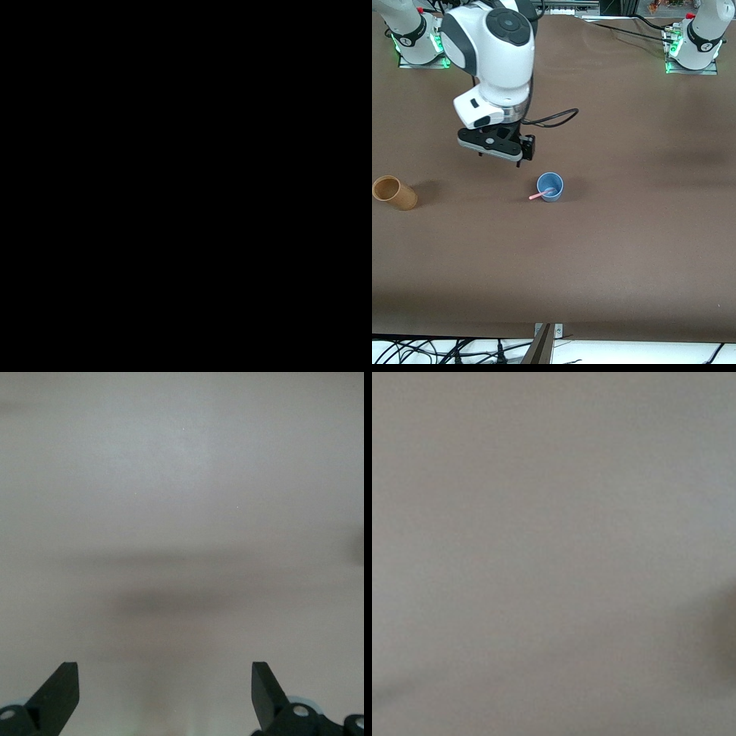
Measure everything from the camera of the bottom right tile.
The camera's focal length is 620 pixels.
Which object, the surface at (x=647, y=527) or the surface at (x=377, y=687), has more distance to the camera? Answer: surface at (x=647, y=527)
Tell me if the surface at (x=695, y=459) is farther away than the surface at (x=396, y=541). (yes/no) Answer: Yes
Using depth, how far is the surface at (x=661, y=556) from the surface at (x=695, y=459)? Answer in centimetres. No need to be exact. Just the number. Answer: 9
Is the surface at (x=580, y=384) less than 72 centimeters out from the lens? (yes/no) Answer: Yes
